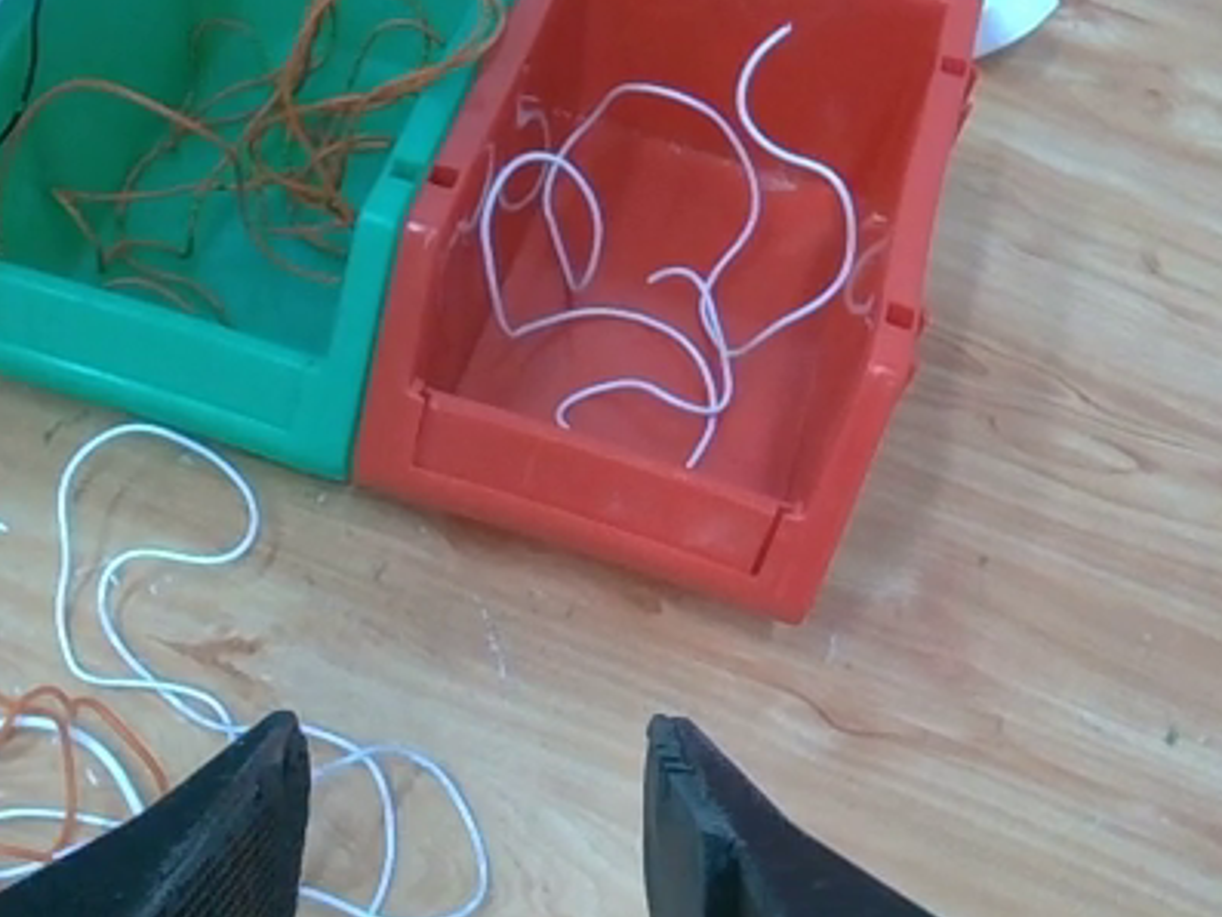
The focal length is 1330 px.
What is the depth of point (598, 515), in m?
0.326
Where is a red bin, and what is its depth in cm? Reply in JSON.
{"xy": [626, 506], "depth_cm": 32.4}
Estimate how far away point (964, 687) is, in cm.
34.9
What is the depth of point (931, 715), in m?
0.345
